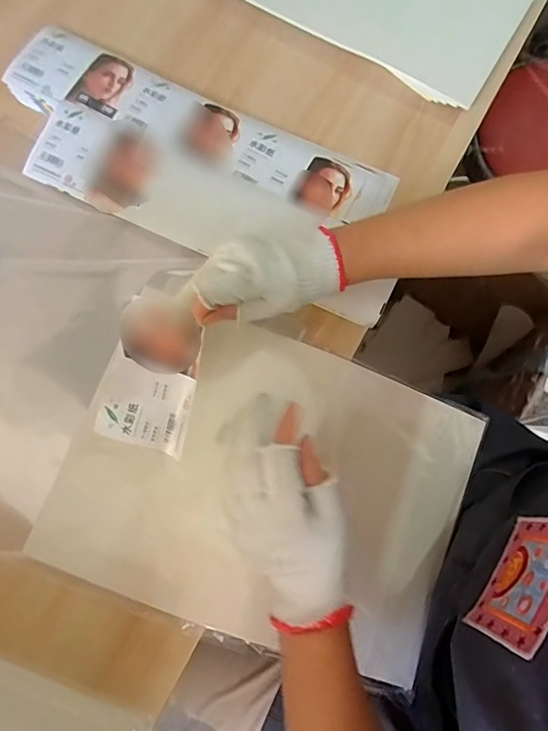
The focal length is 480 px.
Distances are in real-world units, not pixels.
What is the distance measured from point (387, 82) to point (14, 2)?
0.456m

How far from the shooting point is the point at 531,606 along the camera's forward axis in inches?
10.45

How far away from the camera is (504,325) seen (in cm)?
98.7

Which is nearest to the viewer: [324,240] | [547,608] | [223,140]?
[547,608]

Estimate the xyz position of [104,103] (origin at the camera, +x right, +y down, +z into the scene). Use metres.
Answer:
(-0.179, -0.277, 0.512)

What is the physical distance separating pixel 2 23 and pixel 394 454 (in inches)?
26.51

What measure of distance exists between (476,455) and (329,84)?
0.437 metres

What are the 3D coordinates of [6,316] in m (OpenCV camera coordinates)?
(-0.269, -0.049, 0.487)

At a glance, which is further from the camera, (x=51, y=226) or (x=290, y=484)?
(x=51, y=226)

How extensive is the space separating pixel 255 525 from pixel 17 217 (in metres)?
0.395

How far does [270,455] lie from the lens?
322 millimetres

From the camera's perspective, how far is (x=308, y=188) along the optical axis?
494 mm

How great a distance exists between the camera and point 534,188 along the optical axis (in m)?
0.340

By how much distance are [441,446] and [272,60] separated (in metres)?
0.467

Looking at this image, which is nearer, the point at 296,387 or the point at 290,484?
the point at 290,484

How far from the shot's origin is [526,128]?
87.4cm

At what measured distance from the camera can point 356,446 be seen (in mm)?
469

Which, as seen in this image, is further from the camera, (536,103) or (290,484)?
(536,103)

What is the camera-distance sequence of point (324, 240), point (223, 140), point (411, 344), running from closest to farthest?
point (324, 240) < point (223, 140) < point (411, 344)

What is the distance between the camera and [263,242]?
395mm

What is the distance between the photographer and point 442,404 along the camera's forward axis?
48.5 centimetres

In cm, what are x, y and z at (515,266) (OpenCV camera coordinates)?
(19.3, -7.9, 38.8)

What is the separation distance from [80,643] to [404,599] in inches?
11.23
